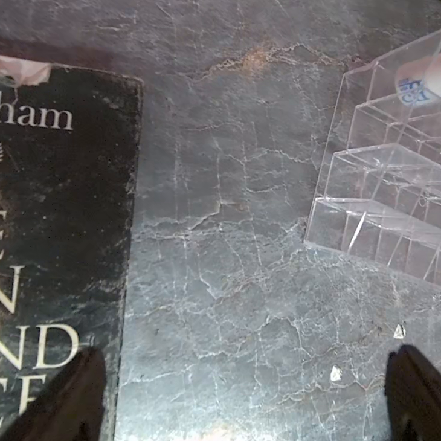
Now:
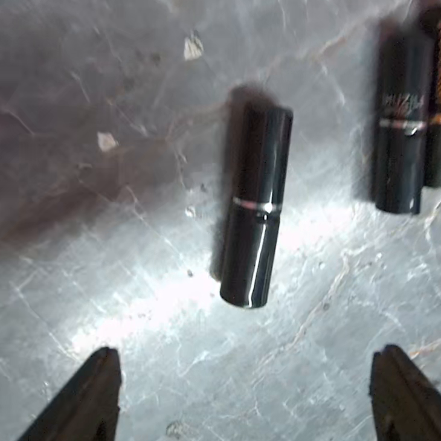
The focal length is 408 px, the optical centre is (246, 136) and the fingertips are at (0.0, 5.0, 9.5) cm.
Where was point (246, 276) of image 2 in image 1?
out of view
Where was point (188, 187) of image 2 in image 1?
[365, 434]
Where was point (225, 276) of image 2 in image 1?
out of view
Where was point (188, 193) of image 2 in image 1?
[363, 438]
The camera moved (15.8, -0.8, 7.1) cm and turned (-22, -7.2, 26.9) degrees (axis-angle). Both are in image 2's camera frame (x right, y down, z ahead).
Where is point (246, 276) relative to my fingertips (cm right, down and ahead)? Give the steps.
In image 1: out of view, so can't triangulate
Depth ≈ 16.0 cm
Right of the camera ≈ 0.0 cm
Down from the camera ≈ 5.2 cm
Offset = (right, down, depth) - fingertips = (0.0, 5.2, 16.0) - (0.0, 5.0, 9.5) = (0.0, 0.2, 6.5) cm
Would closing now pinch that exact spot? no
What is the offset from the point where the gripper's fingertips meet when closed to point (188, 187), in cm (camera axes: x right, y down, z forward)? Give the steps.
In image 1: (365, 434)
Lens distortion: small
With the camera's turn undone = (365, 434) rotated by (22, 7.2, -26.9) degrees = (478, 169)
Disparity in x = 478 - 188 = 290 px
Pixels from centre = 478 - 246 = 232 px
Depth = (focal length × move right - pixels from centre × move ahead) / disparity = (408 × 15.8 - 232 × 7.1) / 290 = (6446.4 - 1647.2) / 290 = 4799.2 / 290 = 16.5 cm
Right of the camera = (x - centre x) × depth / focal length = (188 - 246) × 16.5 / 408 = -2.3 cm
Down from the camera = (y - centre y) × depth / focal length = (187 - 136) × 16.5 / 408 = 2.1 cm
Offset = (right, down, depth) - fingertips = (-2.3, 2.1, 16.5) - (0.0, 5.0, 9.5) = (-2.3, -2.9, 7.0) cm
Would closing now pinch that exact spot? no
